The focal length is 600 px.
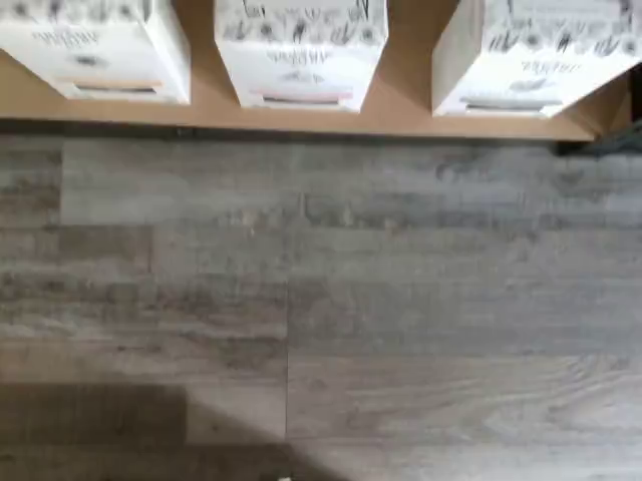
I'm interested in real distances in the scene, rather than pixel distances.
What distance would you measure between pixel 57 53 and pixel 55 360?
33.3cm

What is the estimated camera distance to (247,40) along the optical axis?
427 mm

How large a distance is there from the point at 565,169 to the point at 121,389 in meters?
0.548

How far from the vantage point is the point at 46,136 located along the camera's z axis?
66.2 centimetres

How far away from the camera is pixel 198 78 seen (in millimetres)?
602

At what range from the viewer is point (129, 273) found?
2.163 feet

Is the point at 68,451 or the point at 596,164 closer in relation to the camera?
the point at 68,451

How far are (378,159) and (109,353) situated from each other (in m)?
0.362

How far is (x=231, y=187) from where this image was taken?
26.41 inches

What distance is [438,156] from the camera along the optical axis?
68.6cm

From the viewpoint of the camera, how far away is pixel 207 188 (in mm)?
669

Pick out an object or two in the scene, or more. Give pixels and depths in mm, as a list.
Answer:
- bottom shelf (402, 116): 614 mm

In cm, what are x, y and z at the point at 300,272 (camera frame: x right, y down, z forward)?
(-3.3, 2.3, 66.8)

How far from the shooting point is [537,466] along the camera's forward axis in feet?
2.207

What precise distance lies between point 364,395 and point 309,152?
0.905ft

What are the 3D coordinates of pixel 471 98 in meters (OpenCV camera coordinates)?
(0.128, -0.138, 0.547)
